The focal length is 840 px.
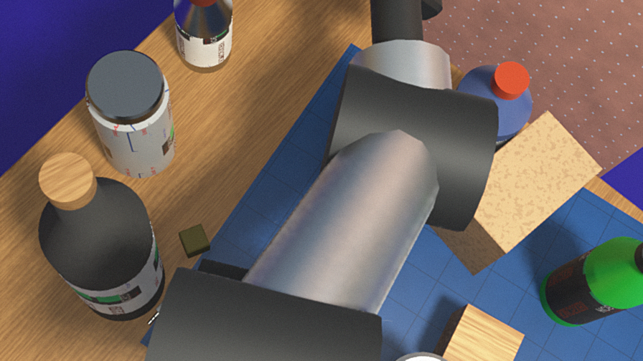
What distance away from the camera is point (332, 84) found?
0.844 m

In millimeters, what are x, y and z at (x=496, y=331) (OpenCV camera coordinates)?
(152, 132, 728)

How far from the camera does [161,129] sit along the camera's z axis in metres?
0.705

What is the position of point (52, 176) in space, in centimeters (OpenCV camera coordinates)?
(-15.3, -0.2, 47.6)

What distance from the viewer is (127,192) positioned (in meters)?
0.582

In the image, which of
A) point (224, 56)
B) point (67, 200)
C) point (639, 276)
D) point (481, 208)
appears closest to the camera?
point (67, 200)

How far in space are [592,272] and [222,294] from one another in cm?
38.2

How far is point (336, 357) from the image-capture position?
40.6 centimetres

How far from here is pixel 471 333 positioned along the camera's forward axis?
72.5cm

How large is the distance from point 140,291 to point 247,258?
5.42 inches

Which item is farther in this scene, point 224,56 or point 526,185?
point 224,56

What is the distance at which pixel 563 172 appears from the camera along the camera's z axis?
0.736 meters

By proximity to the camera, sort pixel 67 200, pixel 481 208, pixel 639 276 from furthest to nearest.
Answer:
pixel 481 208 → pixel 639 276 → pixel 67 200

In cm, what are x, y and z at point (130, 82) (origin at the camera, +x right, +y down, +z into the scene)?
(-15.1, -7.8, 66.4)

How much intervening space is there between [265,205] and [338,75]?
15.7 cm

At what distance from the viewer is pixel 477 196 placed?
0.578m

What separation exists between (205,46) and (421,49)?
9.85 inches

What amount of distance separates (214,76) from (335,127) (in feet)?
0.970

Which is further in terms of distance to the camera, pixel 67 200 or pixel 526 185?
pixel 526 185

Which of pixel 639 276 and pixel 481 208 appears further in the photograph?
pixel 481 208

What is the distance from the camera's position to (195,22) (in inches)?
29.33

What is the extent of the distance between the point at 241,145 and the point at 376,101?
26.7 centimetres

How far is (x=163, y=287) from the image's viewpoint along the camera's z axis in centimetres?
76.2
